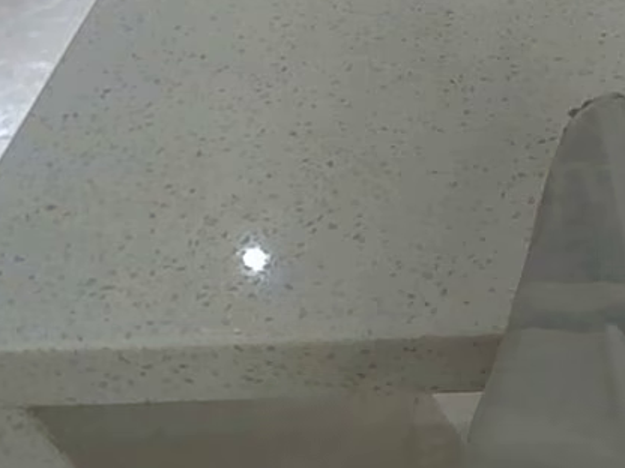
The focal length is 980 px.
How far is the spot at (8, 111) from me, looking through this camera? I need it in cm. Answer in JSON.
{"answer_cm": 208.6}
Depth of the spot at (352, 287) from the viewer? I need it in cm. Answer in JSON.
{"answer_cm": 40.2}
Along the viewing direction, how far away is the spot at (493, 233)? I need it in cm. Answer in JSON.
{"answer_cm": 40.7}
